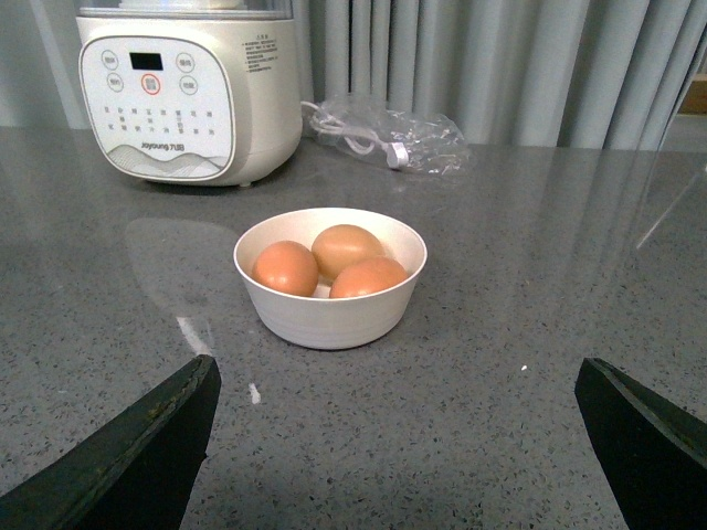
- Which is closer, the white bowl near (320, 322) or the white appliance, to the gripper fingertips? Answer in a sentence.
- Of the white bowl and the white appliance, the manipulator's fingertips sit nearer to the white bowl.
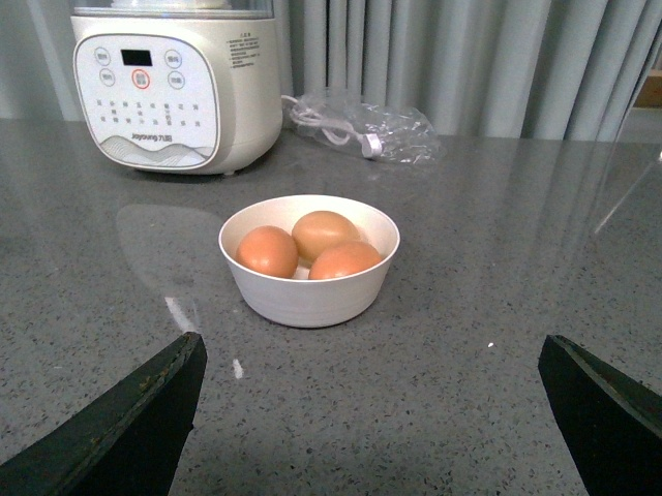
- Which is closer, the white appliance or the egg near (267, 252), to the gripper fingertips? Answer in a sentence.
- Of the white appliance and the egg near (267, 252), the manipulator's fingertips sit nearer to the egg.
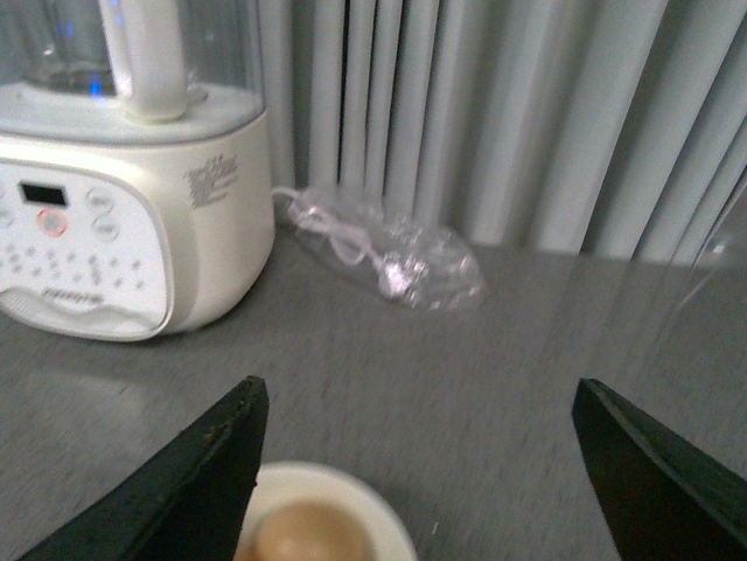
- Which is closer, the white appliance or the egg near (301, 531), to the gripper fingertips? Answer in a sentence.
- Of the white appliance and the egg near (301, 531), the manipulator's fingertips sit nearer to the egg.
